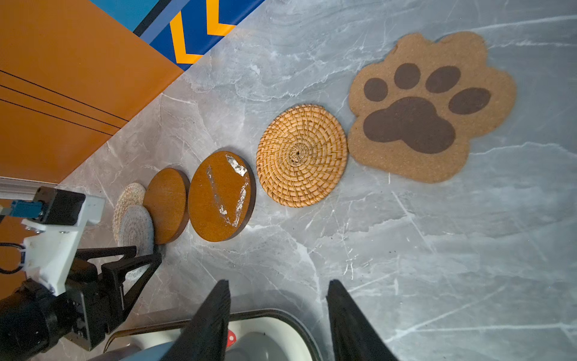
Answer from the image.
- distance camera to the rattan coaster at (301, 154): 8.6 inches
- range to the scuffed brown wooden disc at (221, 197) from gripper tips: 7.1 inches
- the rattan coaster at (301, 154) left-right offset: 0.9 inches to the right
- jaw tip to the paw-shaped coaster at (427, 99) distance: 7.2 inches
